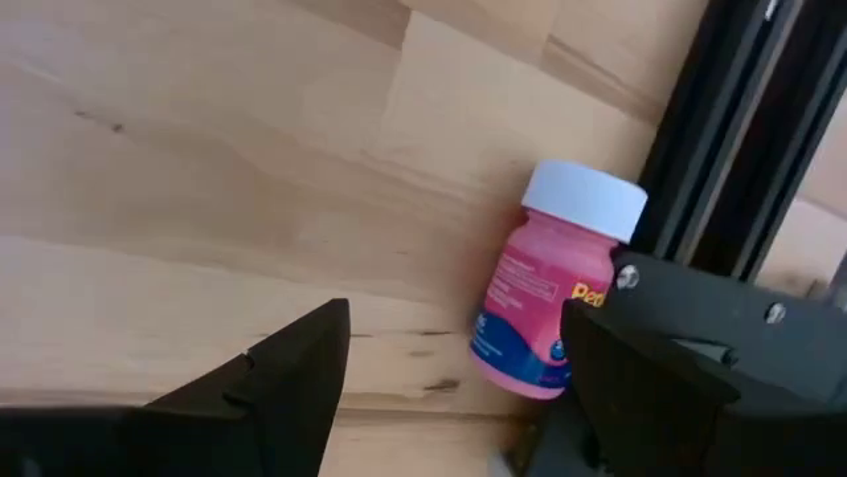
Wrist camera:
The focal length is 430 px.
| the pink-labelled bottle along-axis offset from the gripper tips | 3.0 cm |
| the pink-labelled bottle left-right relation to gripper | right |
